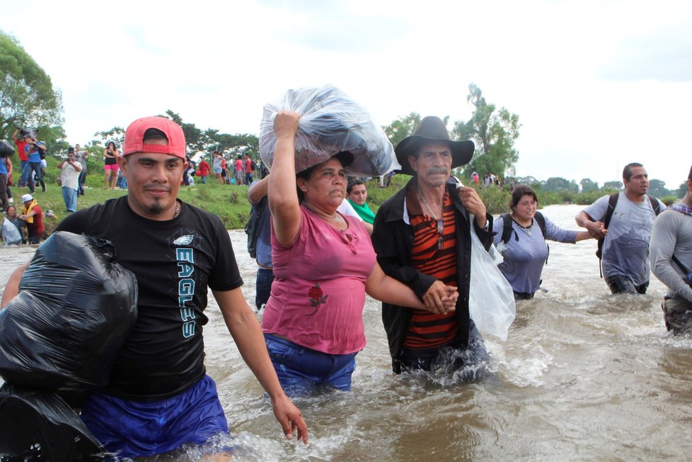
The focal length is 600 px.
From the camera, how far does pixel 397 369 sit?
405 cm

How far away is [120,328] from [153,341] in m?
0.21

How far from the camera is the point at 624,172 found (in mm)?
7203

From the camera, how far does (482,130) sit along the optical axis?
7081 centimetres

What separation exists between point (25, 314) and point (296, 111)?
1615 millimetres

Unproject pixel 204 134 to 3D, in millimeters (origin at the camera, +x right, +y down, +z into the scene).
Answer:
(-13020, -8799, 55469)

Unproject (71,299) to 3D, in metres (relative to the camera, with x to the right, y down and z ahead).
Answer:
(-0.95, 0.24, 2.09)

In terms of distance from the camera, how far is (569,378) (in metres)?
4.38

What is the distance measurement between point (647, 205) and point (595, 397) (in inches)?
162

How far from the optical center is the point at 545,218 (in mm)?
7203

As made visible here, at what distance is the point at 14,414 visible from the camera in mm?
1999

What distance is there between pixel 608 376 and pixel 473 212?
1.75 metres

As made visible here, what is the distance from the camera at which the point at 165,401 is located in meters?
2.45

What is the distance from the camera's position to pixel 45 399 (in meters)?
2.07

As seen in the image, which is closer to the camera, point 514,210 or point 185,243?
point 185,243

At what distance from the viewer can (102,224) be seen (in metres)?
2.37

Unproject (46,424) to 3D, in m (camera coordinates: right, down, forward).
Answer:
(-1.01, 0.65, 2.03)

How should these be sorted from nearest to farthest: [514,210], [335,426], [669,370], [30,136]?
[335,426] < [669,370] < [514,210] < [30,136]

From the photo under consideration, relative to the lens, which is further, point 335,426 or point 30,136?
point 30,136

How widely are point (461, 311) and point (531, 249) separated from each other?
10.5 feet

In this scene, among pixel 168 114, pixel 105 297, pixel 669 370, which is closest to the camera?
pixel 105 297

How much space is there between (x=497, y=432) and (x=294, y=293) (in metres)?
1.37
